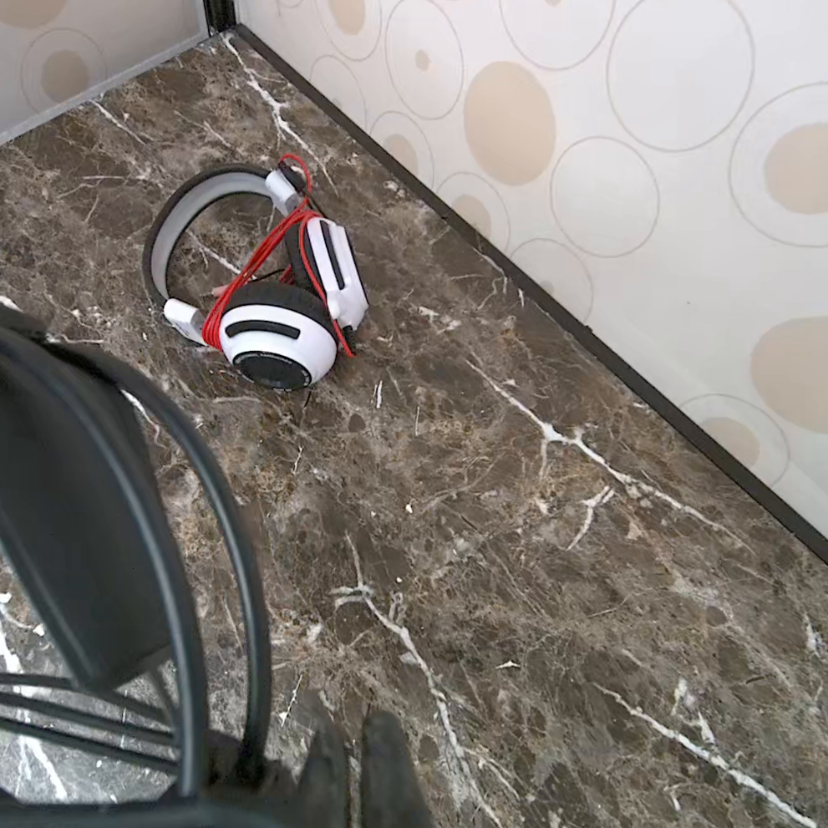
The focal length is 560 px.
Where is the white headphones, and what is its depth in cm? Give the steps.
Position in the image: (276, 322)
Edges: (176, 328), (339, 226)
Size in the image = sqrt((339 - 176)^2 + (328 - 226)^2) = 192 px
Actual size ≈ 16.0 cm
Depth = focal length * actual size / size in the image = 560 * 16.0 / 192 = 46.7 cm
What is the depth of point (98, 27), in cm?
66.1
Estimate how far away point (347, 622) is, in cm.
43.7
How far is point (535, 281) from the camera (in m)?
0.608
